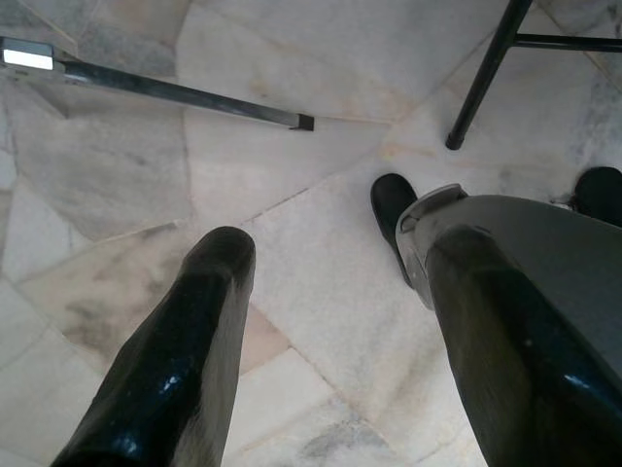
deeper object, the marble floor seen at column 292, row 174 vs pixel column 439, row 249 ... marble floor seen at column 292, row 174
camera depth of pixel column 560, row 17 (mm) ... 536
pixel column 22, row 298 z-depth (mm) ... 613
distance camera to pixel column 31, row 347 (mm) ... 619
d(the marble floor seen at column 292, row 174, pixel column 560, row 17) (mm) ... 430
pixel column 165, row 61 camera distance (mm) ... 570
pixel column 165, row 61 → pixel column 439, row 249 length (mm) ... 594
